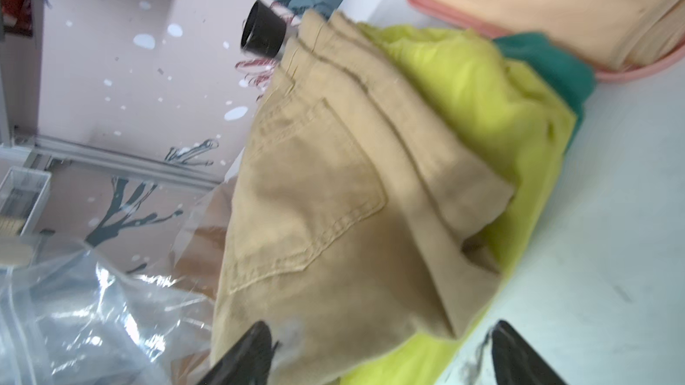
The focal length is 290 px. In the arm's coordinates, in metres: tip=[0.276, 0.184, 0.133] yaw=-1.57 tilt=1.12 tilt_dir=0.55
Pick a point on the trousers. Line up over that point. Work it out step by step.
Trousers: at (342, 204)
Spot straight below the gripper: (535, 322)
Error right in the picture: about -0.056 m
Error up in the picture: about 0.058 m
Picture right, in the arm's axes = (cos(yaw), sin(yaw)) = (cos(-1.57), sin(-1.57)) = (0.001, -1.000)
Picture up, in the arm's axes = (-sin(yaw), cos(yaw)) = (1.000, 0.001)
Move = error right * picture right + error up * picture up = -0.056 * (0.001, -1.000) + 0.058 * (1.000, 0.001) = (0.058, 0.056) m
New position = tip + move = (0.276, 0.184) + (0.058, 0.056) = (0.334, 0.240) m
Length of the move = sqrt(0.058^2 + 0.056^2) = 0.081 m
Lined up to begin with (within 0.02 m)? 0.081 >= 0.02, so no
